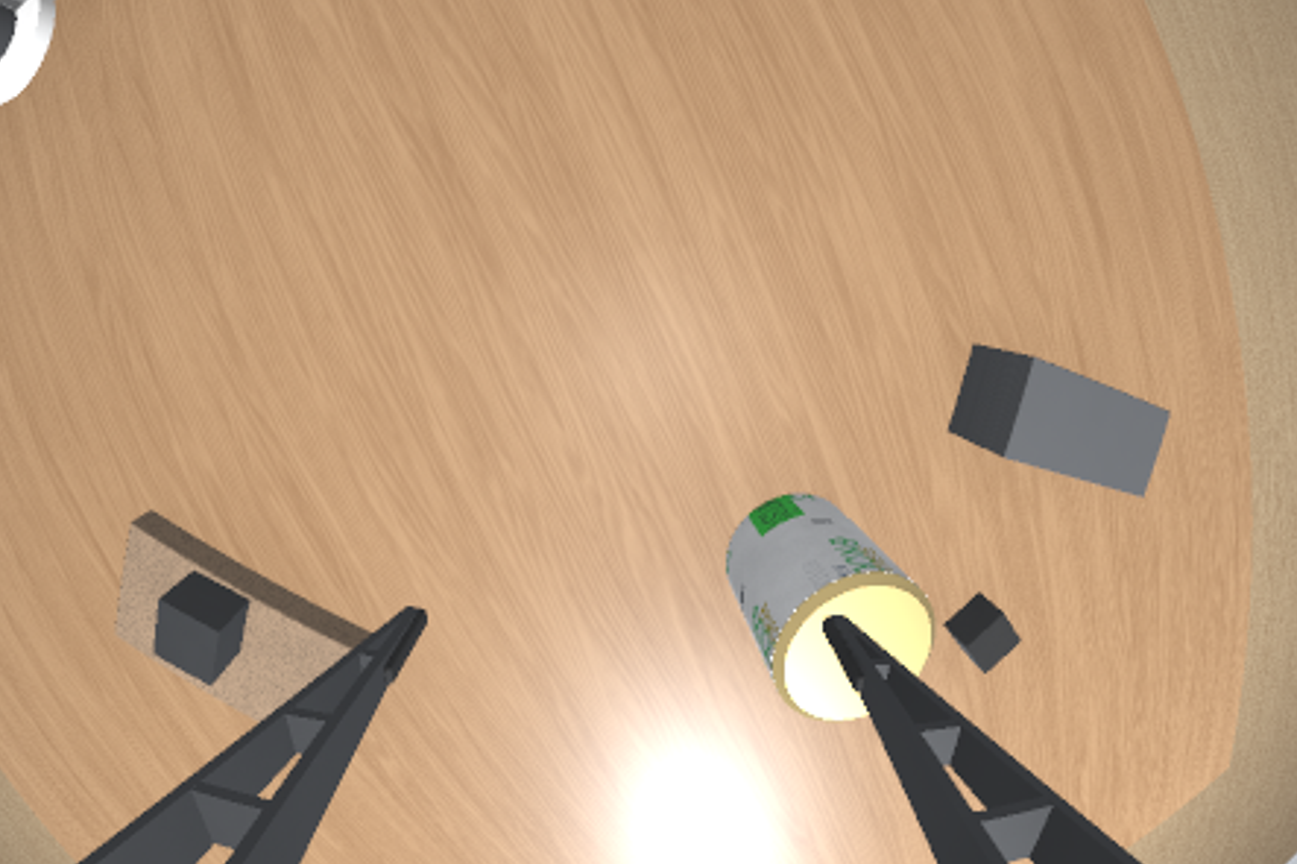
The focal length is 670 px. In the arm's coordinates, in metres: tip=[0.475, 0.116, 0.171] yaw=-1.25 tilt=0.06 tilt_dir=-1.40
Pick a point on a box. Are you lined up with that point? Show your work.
Box: pixel (270, 631)
Where the gripper would land: (607, 449)
Error right in the picture ≈ -0.189 m
Error up in the picture ≈ -0.104 m
Picture right, in the arm's axes = (cos(yaw), sin(yaw)) = (cos(-1.25), sin(-1.25)) = (0.315, -0.949)
Picture up, in the arm's axes = (-sin(yaw), cos(yaw)) = (0.949, 0.315)
Move = error right × picture right + error up × picture up = -0.189 × (0.315, -0.949) + (-0.104) × (0.949, 0.315) = (-0.158, 0.147) m
Goal = tip + move = (0.475, 0.116) + (-0.158, 0.147) = (0.317, 0.263) m
Length of the move = √((-0.158)² + 0.147²) = 0.216 m
Lined up (within 0.02 m)? 0.216 ≥ 0.02, so no
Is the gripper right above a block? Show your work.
Block: pixel (200, 625)
Where the gripper would land: (607, 449)
Error right in the picture ≈ -0.210 m
Error up in the picture ≈ -0.082 m
Picture right, in the arm's axes = (cos(yaw), sin(yaw)) = (cos(-1.25), sin(-1.25)) = (0.315, -0.949)
Picture up, in the arm's axes = (-sin(yaw), cos(yaw)) = (0.949, 0.315)
Move = error right × picture right + error up × picture up = -0.210 × (0.315, -0.949) + (-0.082) × (0.949, 0.315) = (-0.144, 0.173) m
Goal = tip + move = (0.475, 0.116) + (-0.144, 0.173) = (0.331, 0.289) m
Length of the move = √((-0.144)² + 0.173²) = 0.225 m
Lined up (within 0.02 m)? 0.225 ≥ 0.02, so no
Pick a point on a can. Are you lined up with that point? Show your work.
Can: pixel (812, 578)
Where the gripper would land: (607, 449)
Error right in the picture ≈ 0.081 m
Error up in the picture ≈ -0.029 m
Picture right, in the arm's axes = (cos(yaw), sin(yaw)) = (cos(-1.25), sin(-1.25)) = (0.315, -0.949)
Picture up, in the arm's axes = (-sin(yaw), cos(yaw)) = (0.949, 0.315)
Move = error right × picture right + error up × picture up = 0.081 × (0.315, -0.949) + (-0.029) × (0.949, 0.315) = (-0.002, -0.086) m
Goal = tip + move = (0.475, 0.116) + (-0.002, -0.086) = (0.473, 0.030) m
Length of the move = √((-0.002)² + (-0.086)²) = 0.086 m
Lined up (within 0.02 m)? 0.086 ≥ 0.02, so no
